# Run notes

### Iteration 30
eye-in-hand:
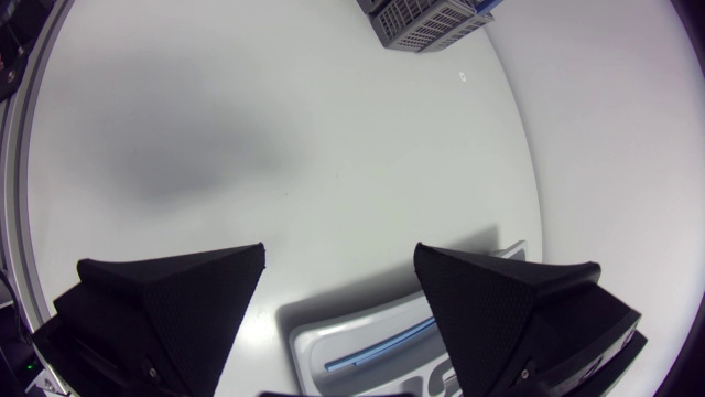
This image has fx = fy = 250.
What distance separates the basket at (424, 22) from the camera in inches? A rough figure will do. Approximately 9 inches.
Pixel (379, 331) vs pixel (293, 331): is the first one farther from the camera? Yes.
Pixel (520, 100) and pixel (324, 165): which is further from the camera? Pixel (520, 100) is the farther one.
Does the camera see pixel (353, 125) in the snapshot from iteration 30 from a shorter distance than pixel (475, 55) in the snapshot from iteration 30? Yes.

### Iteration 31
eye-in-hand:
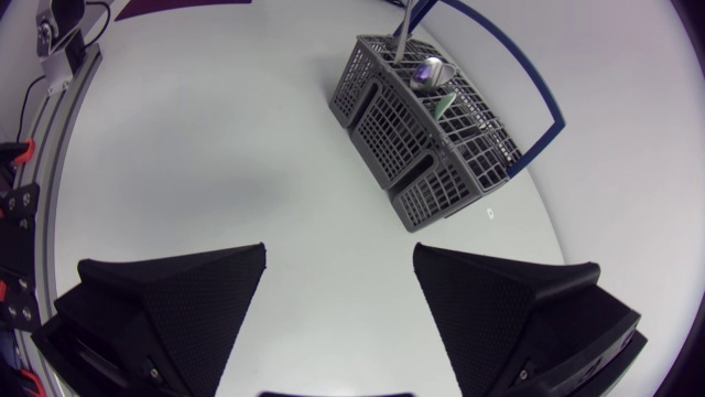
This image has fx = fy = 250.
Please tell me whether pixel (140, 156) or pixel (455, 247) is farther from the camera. The farther one is pixel (455, 247).
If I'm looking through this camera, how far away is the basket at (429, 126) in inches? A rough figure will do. Maybe 9 inches.
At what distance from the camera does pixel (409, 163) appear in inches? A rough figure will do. It's roughly 10 inches from the lens.
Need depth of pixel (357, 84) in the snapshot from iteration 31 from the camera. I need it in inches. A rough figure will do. 11 inches or so.
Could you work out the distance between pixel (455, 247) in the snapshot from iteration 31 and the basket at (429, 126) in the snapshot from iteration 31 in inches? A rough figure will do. Just about 7 inches.

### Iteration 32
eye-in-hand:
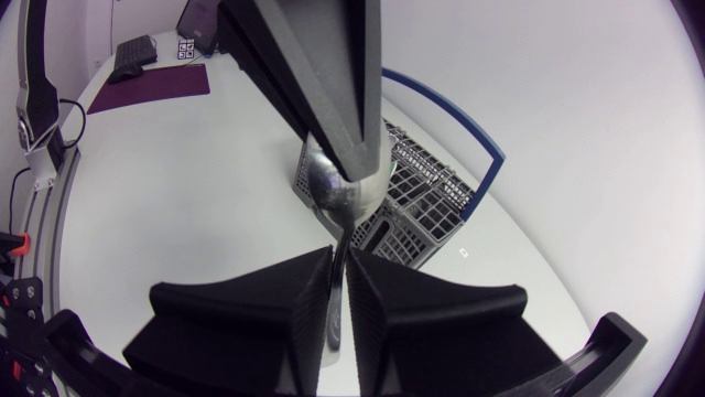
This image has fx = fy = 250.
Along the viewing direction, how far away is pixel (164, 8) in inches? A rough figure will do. Maybe 32 inches.

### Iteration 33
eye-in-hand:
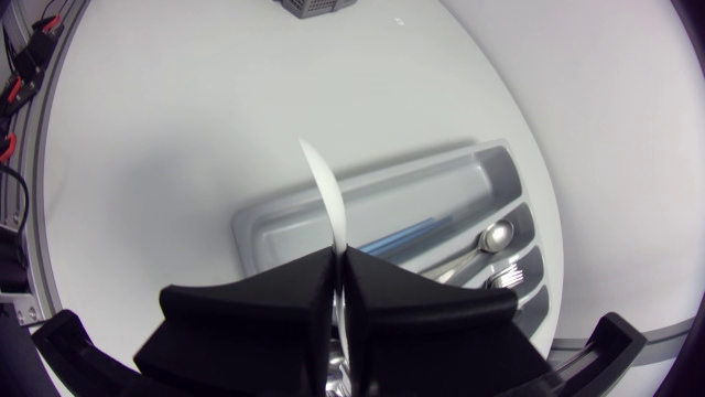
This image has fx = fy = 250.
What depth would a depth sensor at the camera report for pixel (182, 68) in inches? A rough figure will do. I'd estimate 9 inches.
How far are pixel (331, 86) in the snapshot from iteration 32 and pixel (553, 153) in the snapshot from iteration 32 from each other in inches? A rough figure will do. roughly 25 inches
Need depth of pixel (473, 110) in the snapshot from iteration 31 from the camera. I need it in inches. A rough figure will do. It's about 10 inches away.

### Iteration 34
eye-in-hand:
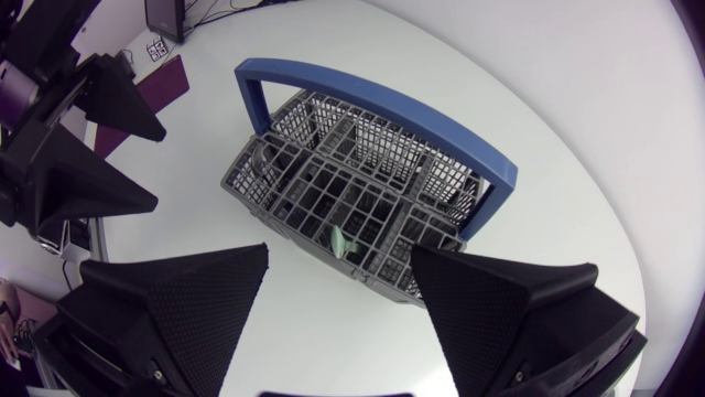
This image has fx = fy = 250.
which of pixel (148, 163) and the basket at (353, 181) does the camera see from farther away Pixel (148, 163) is the farther one.
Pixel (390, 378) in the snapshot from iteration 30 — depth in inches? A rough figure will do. I'd say 7 inches.

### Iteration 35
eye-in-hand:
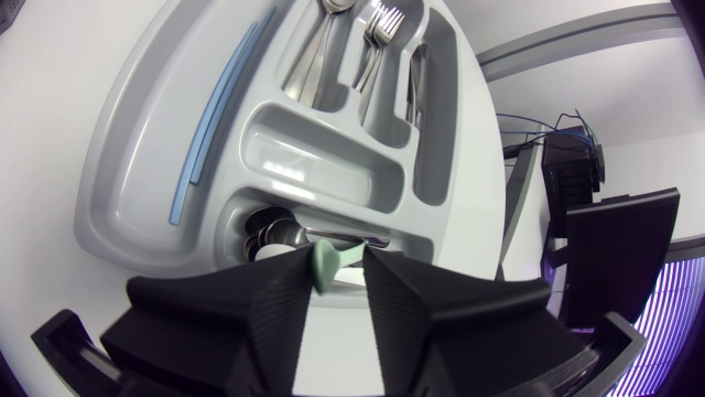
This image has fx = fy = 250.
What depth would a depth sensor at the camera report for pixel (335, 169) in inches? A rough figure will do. Estimated at 8 inches.
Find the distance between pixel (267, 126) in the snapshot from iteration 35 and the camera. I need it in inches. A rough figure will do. I'd estimate 6 inches.
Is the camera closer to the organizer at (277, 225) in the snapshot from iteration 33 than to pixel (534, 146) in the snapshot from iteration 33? Yes.
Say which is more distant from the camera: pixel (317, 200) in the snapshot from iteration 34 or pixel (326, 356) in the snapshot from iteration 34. Farther: pixel (326, 356) in the snapshot from iteration 34
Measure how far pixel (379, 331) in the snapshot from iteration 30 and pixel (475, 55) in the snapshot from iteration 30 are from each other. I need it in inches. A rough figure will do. About 21 inches apart.
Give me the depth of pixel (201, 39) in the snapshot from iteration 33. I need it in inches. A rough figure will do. 10 inches, roughly.
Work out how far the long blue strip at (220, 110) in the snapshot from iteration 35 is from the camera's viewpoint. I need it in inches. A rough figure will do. Looks like 6 inches.
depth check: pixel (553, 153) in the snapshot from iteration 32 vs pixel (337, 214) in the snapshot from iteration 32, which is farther Looks like pixel (553, 153) in the snapshot from iteration 32.
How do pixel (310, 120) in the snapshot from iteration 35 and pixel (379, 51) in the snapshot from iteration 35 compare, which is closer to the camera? It's pixel (310, 120) in the snapshot from iteration 35.
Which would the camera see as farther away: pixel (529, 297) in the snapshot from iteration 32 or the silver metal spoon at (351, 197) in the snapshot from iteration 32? It's pixel (529, 297) in the snapshot from iteration 32.
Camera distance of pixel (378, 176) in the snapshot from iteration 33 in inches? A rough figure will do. 9 inches or so.
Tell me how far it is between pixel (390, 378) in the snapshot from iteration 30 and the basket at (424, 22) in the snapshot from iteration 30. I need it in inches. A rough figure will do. roughly 15 inches
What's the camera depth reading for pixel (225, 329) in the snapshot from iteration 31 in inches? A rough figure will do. Close to 3 inches.
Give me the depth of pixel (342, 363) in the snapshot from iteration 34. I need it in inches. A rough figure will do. Roughly 10 inches.
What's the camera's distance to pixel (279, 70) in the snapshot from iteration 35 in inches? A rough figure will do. Around 7 inches.
